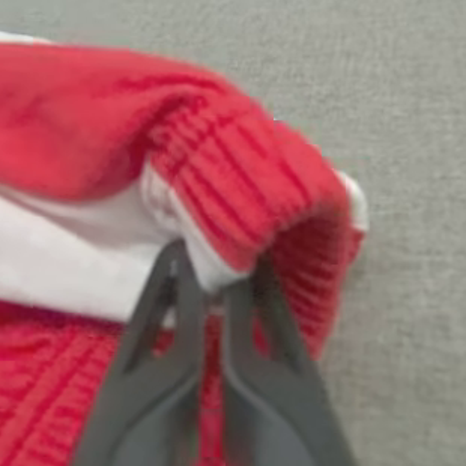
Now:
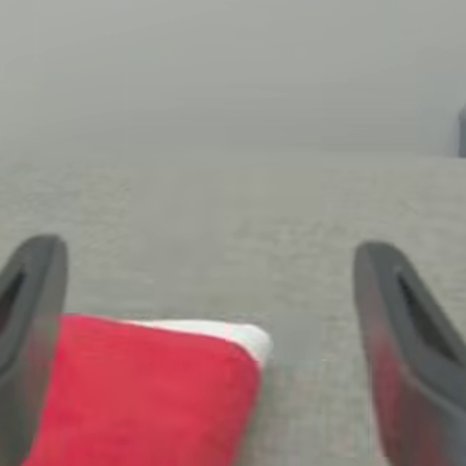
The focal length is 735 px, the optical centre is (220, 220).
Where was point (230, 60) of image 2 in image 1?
out of view
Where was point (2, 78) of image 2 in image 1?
out of view
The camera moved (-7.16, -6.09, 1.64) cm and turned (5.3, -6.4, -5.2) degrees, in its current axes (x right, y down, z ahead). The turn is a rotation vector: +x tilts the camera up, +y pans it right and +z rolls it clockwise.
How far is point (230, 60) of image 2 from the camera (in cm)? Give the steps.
Same point in image 1: out of view, so can't triangulate
Depth: about 64.3 cm
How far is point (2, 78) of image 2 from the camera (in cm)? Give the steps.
Same point in image 1: out of view, so can't triangulate
Depth: about 77.3 cm
